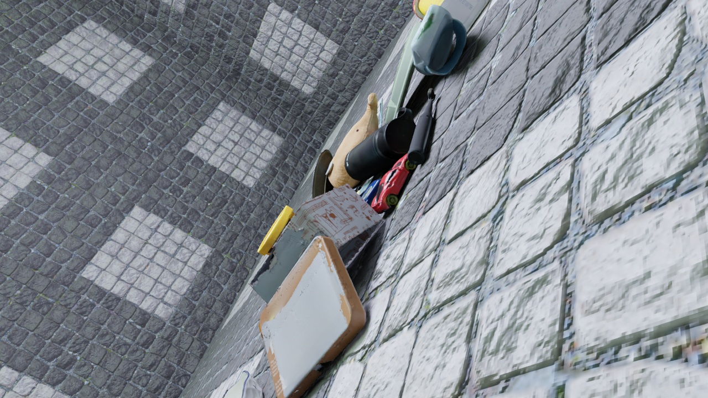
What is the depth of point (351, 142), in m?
1.05
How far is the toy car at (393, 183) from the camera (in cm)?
74.6
